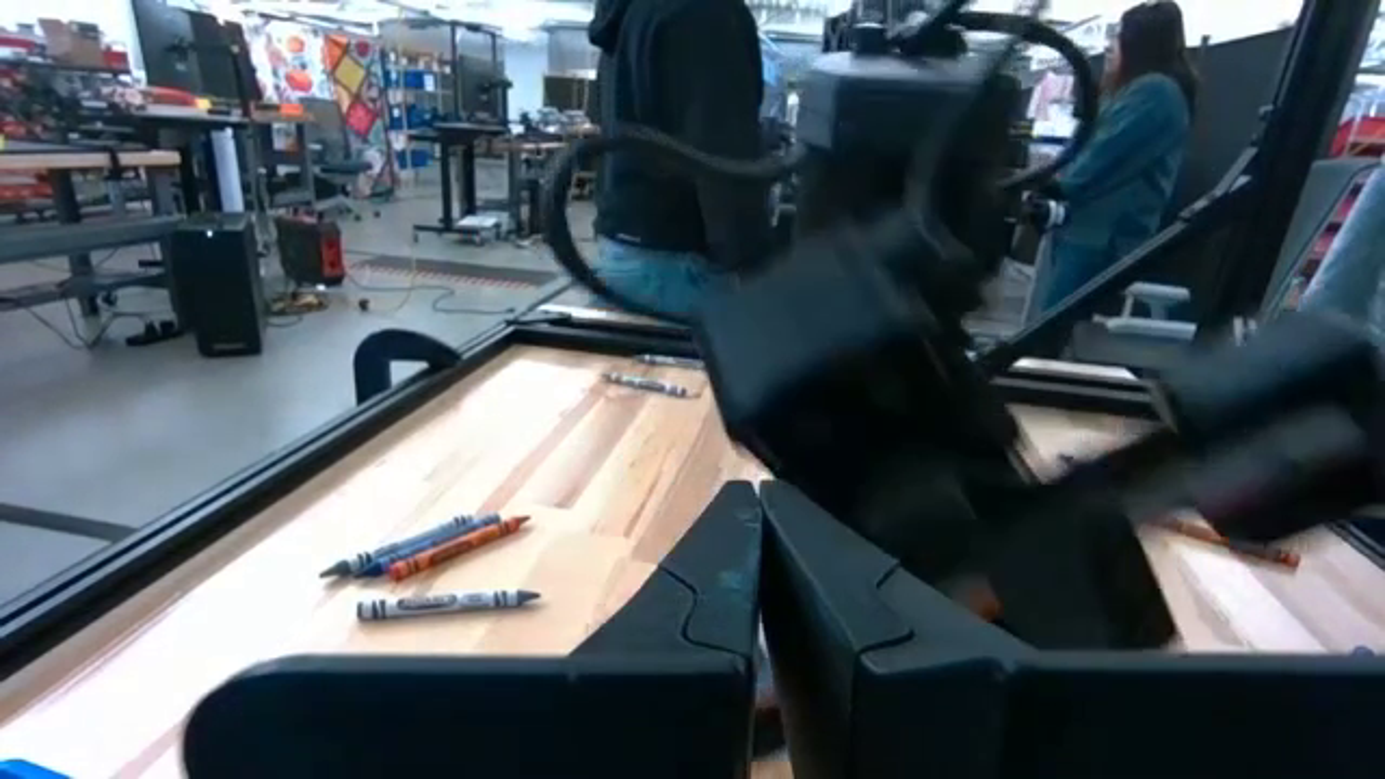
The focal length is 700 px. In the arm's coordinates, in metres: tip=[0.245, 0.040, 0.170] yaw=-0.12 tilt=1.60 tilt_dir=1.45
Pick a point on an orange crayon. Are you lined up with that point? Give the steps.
Orange crayon: pixel (429, 559)
Spot straight below the gripper: below the picture
Gap right in the picture ≈ -0.156 m
Gap up in the picture ≈ 0.256 m
Picture right, in the arm's axes = (cos(yaw), sin(yaw)) = (cos(-0.12), sin(-0.12)) = (0.993, -0.120)
Picture up, in the arm's axes = (-sin(yaw), cos(yaw)) = (0.120, 0.993)
Move = gap right × picture right + gap up × picture up = -0.156 × (0.993, -0.120) + 0.256 × (0.120, 0.993) = (-0.124, 0.273) m
Target = tip + move = (0.245, 0.040) + (-0.124, 0.273) = (0.121, 0.313) m
Distance to move = √((-0.124)² + 0.273²) = 0.300 m
Lined up (within 0.02 m)? 0.300 ≥ 0.02, so no
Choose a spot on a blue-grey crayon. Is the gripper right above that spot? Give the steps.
Blue-grey crayon: pixel (507, 598)
Spot straight below the gripper: below the picture
Gap right in the picture ≈ -0.103 m
Gap up in the picture ≈ 0.224 m
Picture right, in the arm's axes = (cos(yaw), sin(yaw)) = (cos(-0.12), sin(-0.12)) = (0.993, -0.120)
Picture up, in the arm's axes = (-sin(yaw), cos(yaw)) = (0.120, 0.993)
Move = gap right × picture right + gap up × picture up = -0.103 × (0.993, -0.120) + 0.224 × (0.120, 0.993) = (-0.075, 0.235) m
Target = tip + move = (0.245, 0.040) + (-0.075, 0.235) = (0.170, 0.275) m
Distance to move = √((-0.075)² + 0.235²) = 0.247 m
Lined up (within 0.02 m)? 0.247 ≥ 0.02, so no
